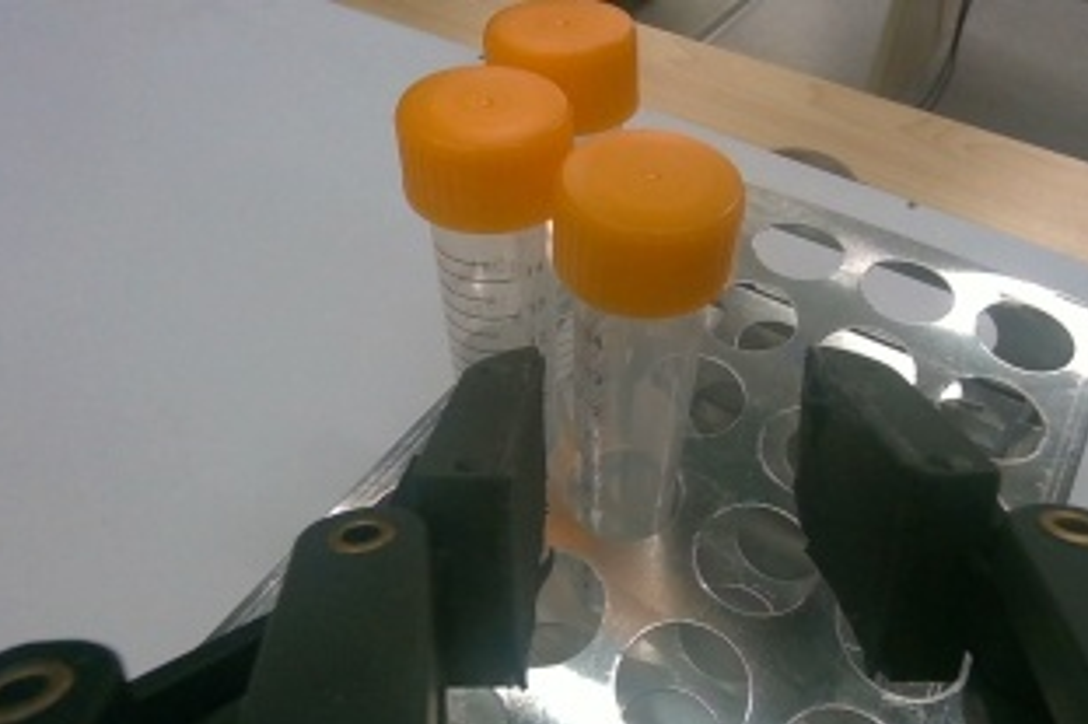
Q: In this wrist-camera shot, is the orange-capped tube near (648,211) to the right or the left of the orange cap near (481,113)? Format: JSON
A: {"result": "right"}
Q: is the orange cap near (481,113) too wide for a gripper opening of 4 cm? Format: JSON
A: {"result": false}
